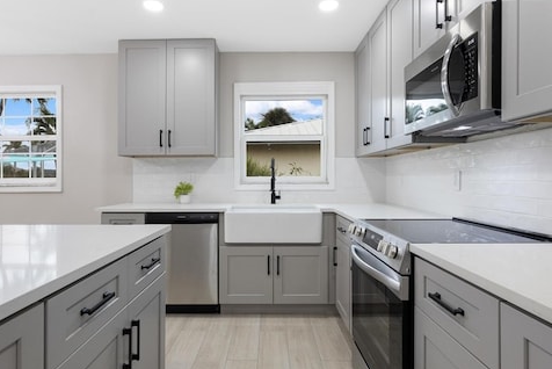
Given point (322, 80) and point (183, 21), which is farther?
point (322, 80)

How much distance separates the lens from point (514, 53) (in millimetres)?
1221

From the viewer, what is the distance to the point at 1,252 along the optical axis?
1.10m

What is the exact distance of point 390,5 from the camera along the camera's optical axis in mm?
2519

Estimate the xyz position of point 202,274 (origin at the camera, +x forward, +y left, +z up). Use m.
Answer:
(3.03, 0.64, -0.78)

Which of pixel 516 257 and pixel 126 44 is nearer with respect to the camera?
pixel 516 257

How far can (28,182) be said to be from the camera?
148 inches

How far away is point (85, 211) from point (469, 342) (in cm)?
375

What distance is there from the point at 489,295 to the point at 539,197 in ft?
3.12

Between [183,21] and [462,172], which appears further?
[183,21]

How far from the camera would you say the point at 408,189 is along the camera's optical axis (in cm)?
306

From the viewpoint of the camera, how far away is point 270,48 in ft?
11.6

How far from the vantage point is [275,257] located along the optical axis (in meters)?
3.03

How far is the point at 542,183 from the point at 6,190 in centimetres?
458

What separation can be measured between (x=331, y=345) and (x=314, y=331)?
25cm

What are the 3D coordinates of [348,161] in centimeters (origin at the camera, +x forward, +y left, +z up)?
(367, -76, 24)

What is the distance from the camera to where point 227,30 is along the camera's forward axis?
3122mm

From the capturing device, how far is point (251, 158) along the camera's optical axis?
3748 mm

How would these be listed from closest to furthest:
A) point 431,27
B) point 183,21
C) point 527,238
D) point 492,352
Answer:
point 492,352 → point 527,238 → point 431,27 → point 183,21

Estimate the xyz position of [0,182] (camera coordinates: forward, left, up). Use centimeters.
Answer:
(377, 299, 2)

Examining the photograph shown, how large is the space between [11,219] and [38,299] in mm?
3699

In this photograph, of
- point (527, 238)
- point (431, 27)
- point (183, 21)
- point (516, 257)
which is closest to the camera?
point (516, 257)

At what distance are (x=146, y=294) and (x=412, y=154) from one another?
2.39 meters
